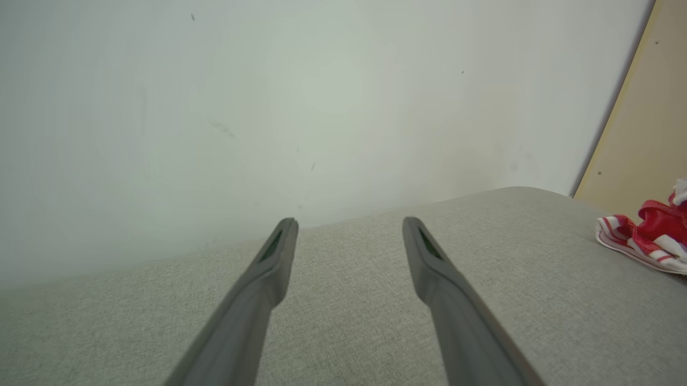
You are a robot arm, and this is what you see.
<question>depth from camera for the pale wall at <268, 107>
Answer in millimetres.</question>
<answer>Roughly 478 mm</answer>
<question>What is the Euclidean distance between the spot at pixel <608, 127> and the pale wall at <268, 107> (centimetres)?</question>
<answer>Roughly 128.1 cm</answer>
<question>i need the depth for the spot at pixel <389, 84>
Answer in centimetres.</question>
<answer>Roughly 57.1 cm</answer>
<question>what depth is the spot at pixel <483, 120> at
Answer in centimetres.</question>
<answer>Roughly 74.9 cm</answer>
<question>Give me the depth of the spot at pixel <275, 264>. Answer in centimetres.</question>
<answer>Roughly 7.9 cm</answer>
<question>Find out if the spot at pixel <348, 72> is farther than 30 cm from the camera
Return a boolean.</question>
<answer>True</answer>
